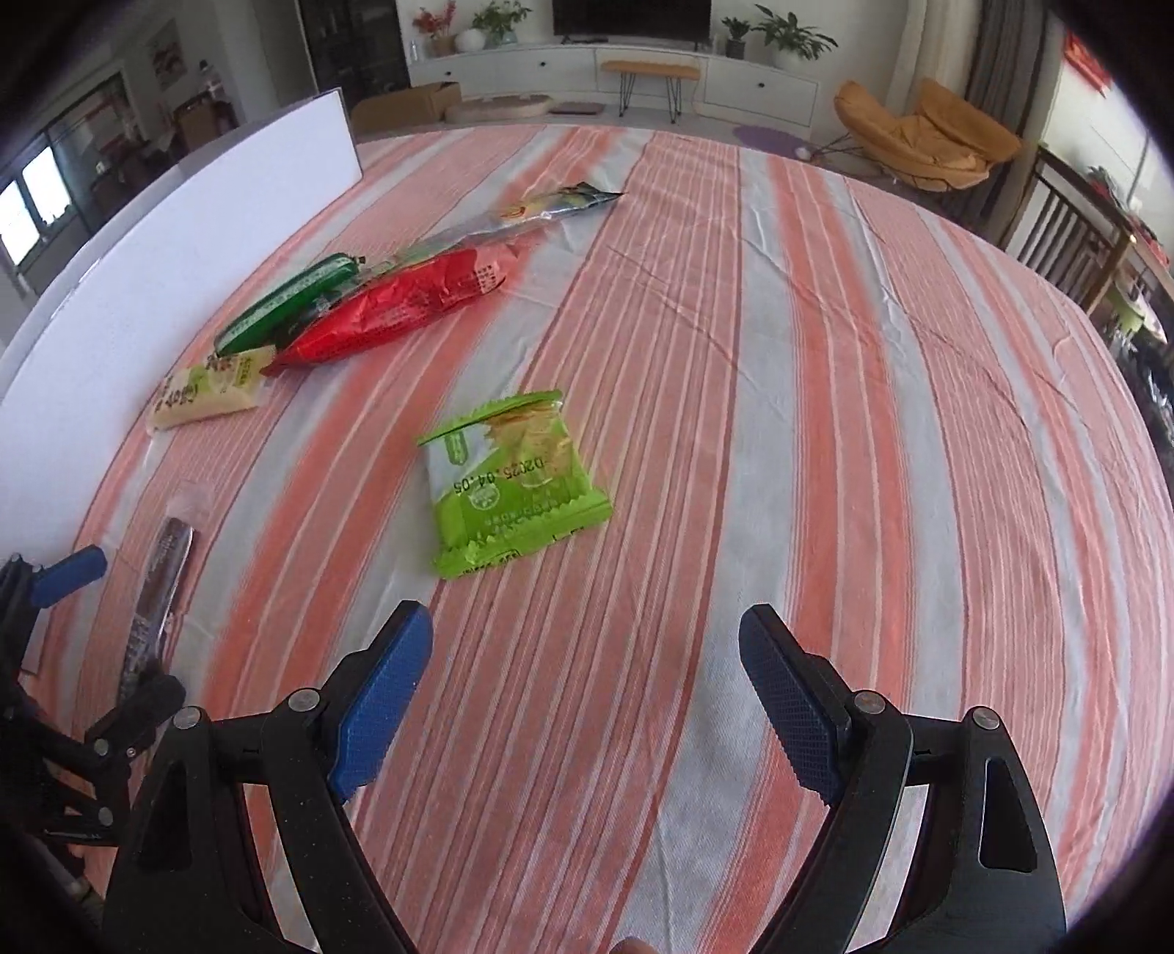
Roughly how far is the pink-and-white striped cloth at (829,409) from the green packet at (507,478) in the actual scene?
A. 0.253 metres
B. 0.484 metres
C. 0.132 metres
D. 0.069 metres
C.

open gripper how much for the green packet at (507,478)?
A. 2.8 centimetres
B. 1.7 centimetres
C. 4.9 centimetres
C.

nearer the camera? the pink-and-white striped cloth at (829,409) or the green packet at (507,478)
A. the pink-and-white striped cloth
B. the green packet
B.

